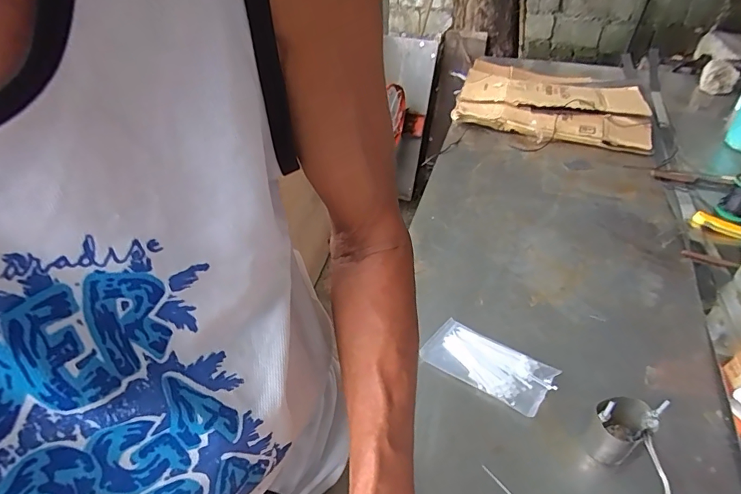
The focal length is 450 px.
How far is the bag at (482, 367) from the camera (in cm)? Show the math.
Edge pixels: (430, 337), (546, 395)
Real size ≈ 16.5 cm
Size in the image = √((546 - 430)² + (395 - 337)²) = 130 px
Depth = focal length · real size / size in the image = 450 · 16.5 / 130 = 57.1 cm
